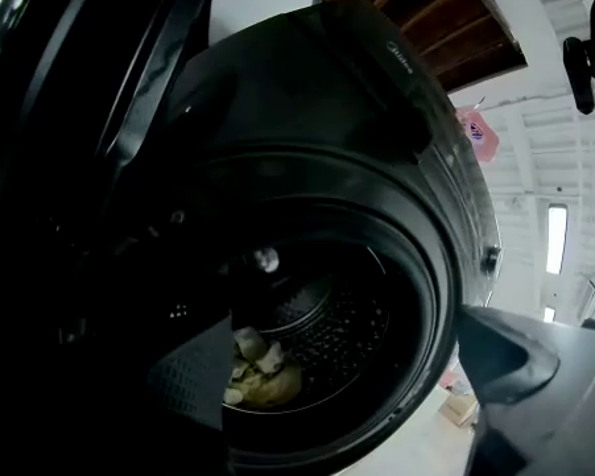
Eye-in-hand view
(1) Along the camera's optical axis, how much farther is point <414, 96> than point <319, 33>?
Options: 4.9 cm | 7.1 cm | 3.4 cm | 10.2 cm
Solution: 3.4 cm
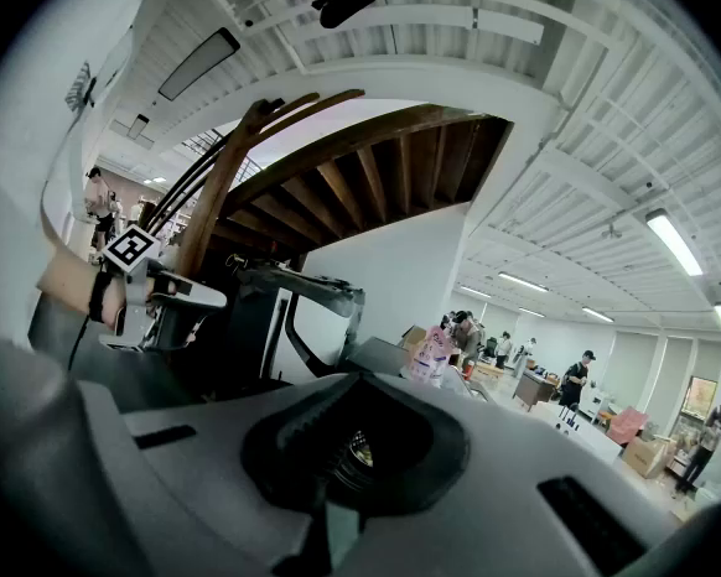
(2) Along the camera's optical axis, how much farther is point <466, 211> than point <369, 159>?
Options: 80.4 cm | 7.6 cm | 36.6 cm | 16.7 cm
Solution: 80.4 cm
